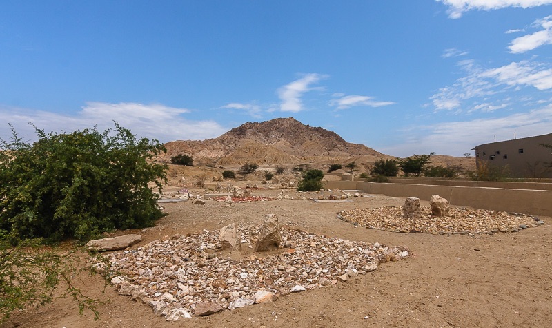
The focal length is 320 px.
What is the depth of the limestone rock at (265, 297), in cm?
430.5
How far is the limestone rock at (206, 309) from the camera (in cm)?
399.4
